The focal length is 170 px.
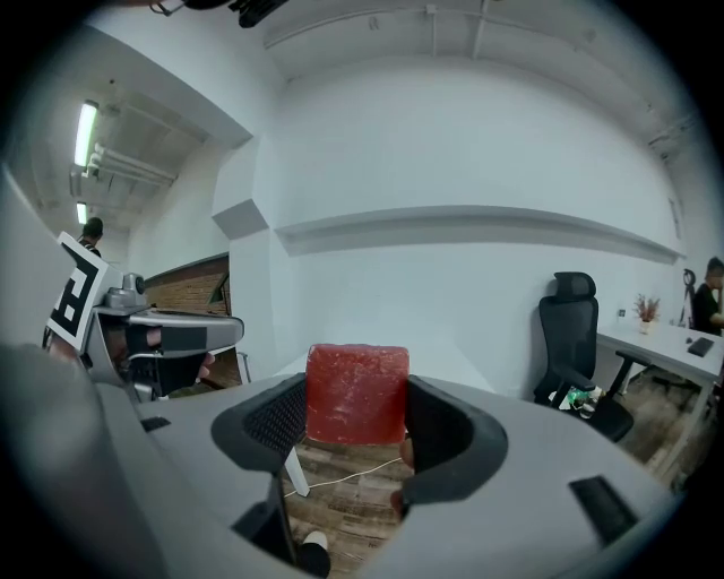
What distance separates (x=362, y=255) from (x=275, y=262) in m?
0.523

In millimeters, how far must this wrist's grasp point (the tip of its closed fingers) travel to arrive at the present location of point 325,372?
17

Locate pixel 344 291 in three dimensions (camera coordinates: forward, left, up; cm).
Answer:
(101.1, 10.2, -0.7)

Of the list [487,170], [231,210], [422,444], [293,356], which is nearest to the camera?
[422,444]

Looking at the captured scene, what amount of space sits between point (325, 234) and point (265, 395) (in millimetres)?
1052

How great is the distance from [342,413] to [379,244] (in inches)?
36.53

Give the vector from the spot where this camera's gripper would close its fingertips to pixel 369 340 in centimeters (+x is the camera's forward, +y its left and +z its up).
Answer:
(87.8, -5.3, -24.8)

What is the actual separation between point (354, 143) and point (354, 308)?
960mm

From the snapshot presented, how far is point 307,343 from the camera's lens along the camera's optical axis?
108.8 centimetres

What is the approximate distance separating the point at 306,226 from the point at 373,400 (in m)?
1.033

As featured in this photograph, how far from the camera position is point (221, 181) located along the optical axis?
828mm

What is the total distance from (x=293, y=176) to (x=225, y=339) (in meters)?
1.080

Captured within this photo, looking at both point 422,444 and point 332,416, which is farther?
point 332,416

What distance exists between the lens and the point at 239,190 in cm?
78.0

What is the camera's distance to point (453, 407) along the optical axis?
0.200 feet

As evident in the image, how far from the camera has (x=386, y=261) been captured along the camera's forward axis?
3.104 ft

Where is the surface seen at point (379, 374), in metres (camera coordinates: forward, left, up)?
(0.099, -0.011, -0.052)

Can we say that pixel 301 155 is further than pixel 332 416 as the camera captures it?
Yes

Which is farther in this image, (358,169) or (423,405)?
(358,169)

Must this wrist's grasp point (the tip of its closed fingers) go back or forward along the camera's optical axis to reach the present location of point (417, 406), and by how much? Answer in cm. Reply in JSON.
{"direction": "back", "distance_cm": 2.1}

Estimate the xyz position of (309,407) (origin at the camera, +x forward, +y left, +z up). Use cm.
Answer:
(9.6, 3.4, -7.7)

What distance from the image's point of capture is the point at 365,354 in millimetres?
103

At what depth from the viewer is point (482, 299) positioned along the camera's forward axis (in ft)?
2.697

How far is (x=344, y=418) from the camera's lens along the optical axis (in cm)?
9.4

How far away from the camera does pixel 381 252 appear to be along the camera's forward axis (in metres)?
0.950

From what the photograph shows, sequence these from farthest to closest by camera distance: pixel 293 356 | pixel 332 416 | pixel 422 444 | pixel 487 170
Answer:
pixel 293 356
pixel 487 170
pixel 332 416
pixel 422 444

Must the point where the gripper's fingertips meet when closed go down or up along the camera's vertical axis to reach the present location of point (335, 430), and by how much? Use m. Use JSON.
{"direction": "down", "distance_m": 0.040}
